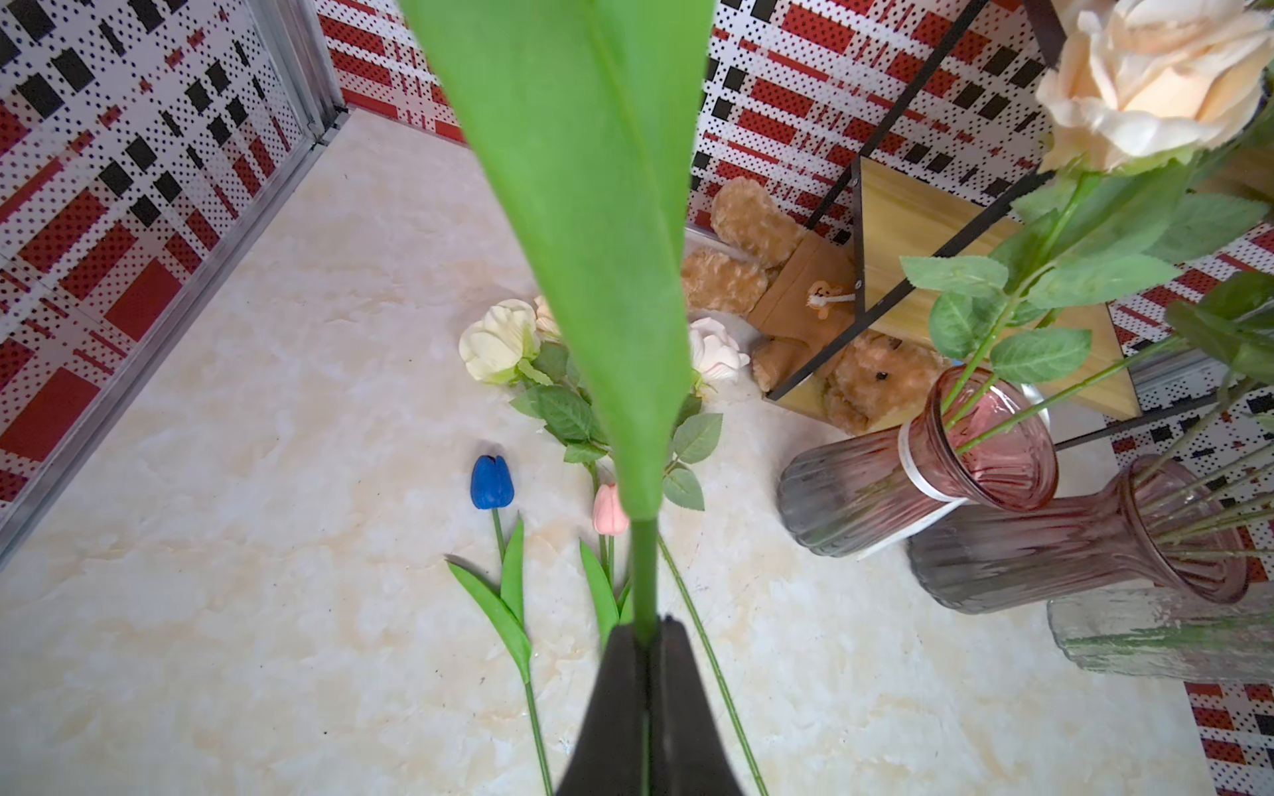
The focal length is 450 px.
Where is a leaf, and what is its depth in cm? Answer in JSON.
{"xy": [1042, 355], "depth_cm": 26.4}
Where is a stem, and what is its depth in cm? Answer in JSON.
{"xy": [683, 590], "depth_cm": 41.8}
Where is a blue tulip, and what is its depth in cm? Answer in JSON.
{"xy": [493, 482], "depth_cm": 39.1}
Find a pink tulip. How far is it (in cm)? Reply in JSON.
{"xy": [604, 526], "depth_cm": 41.3}
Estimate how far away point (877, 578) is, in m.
0.48
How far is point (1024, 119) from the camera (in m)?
0.46
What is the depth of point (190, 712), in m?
0.31
